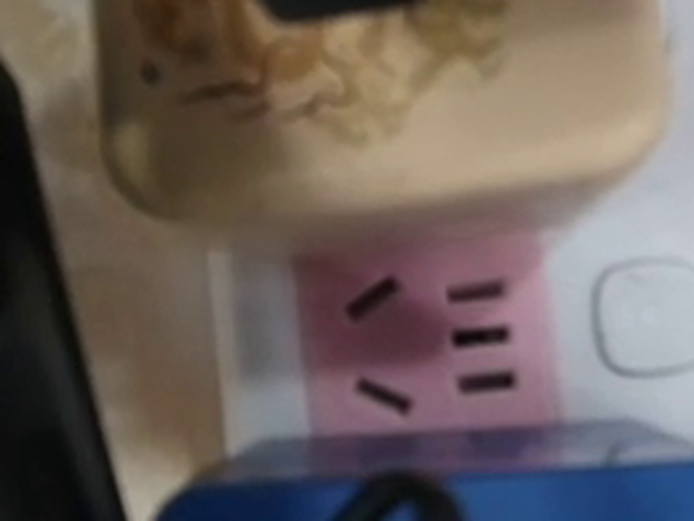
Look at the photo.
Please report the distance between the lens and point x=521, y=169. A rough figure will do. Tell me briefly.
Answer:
Depth: 145 mm.
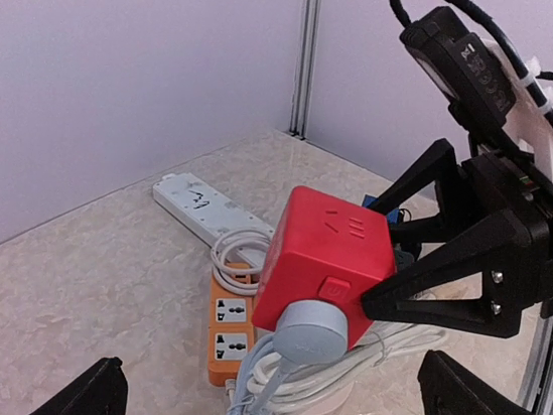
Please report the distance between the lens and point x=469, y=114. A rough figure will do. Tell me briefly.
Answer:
Depth: 131 mm.
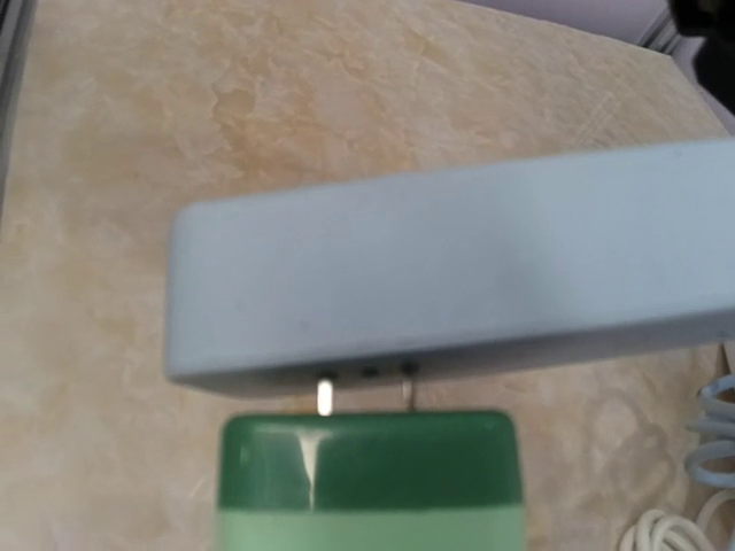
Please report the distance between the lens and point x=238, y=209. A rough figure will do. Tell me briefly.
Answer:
Depth: 77 mm.
